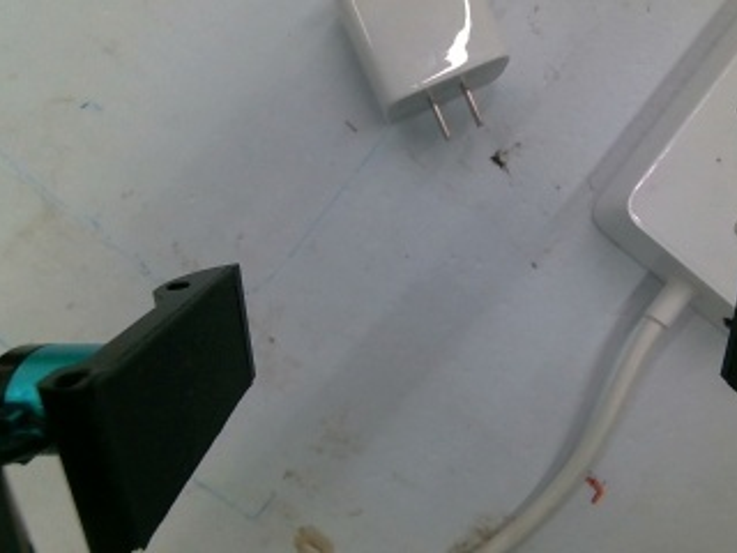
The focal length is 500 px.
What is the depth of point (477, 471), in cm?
19.6
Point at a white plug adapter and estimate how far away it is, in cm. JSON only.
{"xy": [429, 49], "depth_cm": 16.3}
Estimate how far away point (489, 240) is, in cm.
19.4
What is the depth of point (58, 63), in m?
0.180
